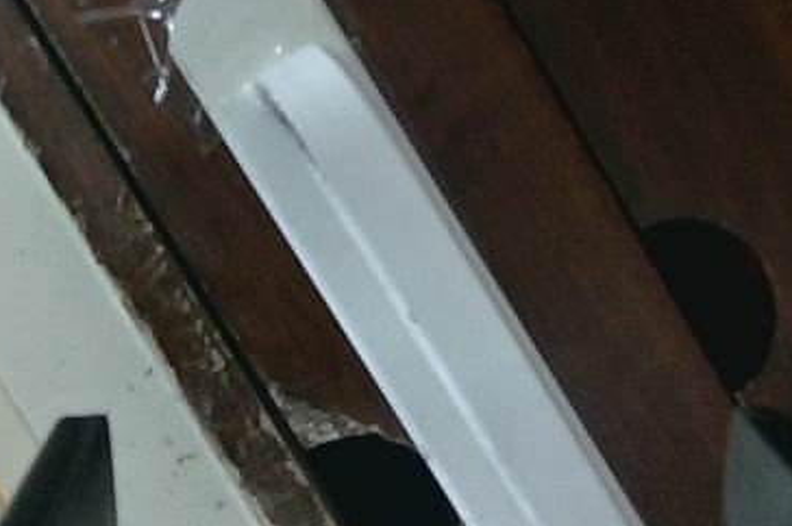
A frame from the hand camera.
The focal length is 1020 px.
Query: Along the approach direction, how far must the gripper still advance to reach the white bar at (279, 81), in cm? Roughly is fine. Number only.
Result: 2
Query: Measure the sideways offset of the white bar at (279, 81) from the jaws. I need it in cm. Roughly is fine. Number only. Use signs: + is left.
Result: 2
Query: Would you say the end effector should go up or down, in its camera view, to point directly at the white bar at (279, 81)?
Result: up
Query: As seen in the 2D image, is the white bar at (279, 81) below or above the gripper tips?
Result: above
